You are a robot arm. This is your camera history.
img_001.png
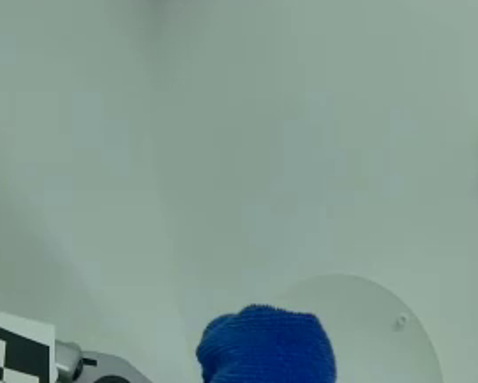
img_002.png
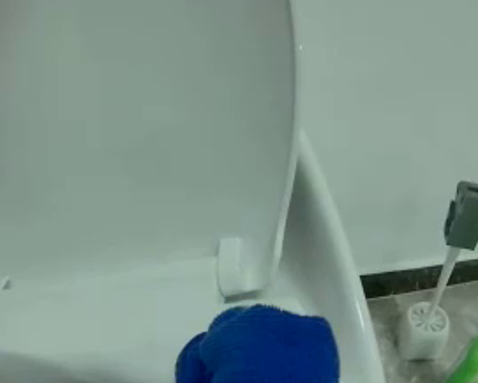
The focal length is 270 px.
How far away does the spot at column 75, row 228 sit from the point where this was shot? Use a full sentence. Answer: The range from the camera to the spot at column 75, row 228 is 8.0 inches.
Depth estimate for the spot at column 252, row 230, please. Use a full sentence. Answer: The distance between the lens and the spot at column 252, row 230 is 7.0 inches.
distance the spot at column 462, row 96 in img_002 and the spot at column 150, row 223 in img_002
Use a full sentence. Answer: In the real scene, the spot at column 462, row 96 in img_002 and the spot at column 150, row 223 in img_002 are separated by 23.3 inches, point to point.
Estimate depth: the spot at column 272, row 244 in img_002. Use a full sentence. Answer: From where the picture was taken, the spot at column 272, row 244 in img_002 is about 6.6 inches away.
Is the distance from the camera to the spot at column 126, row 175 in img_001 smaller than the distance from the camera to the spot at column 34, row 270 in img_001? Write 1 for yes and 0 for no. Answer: 0
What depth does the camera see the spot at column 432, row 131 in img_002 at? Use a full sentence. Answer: The spot at column 432, row 131 in img_002 appears at a camera distance of 18.1 inches.
